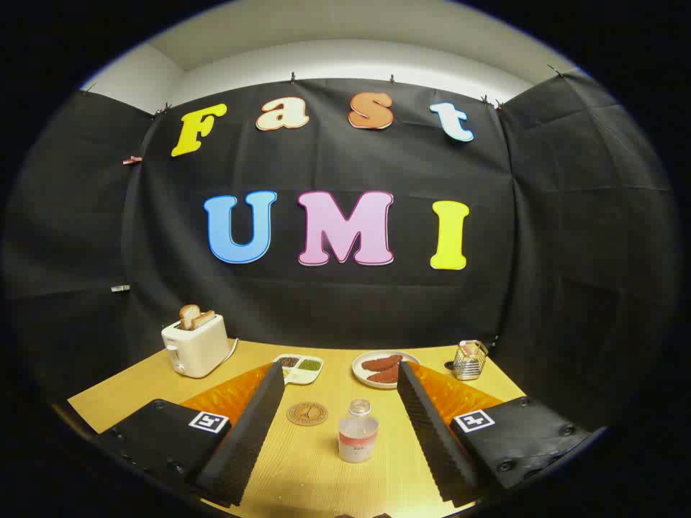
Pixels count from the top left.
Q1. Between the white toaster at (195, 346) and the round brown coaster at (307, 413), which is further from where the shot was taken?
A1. The white toaster is more distant.

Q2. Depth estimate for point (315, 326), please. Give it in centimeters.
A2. Its depth is about 83.1 centimeters.

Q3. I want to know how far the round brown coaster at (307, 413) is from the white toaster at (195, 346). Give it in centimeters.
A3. I'd say 34.3 centimeters.

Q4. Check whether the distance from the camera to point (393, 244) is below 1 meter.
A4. Yes

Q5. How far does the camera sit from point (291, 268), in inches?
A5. Somewhere near 32.6 inches.

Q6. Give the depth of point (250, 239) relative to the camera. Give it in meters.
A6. 0.826 meters, roughly.

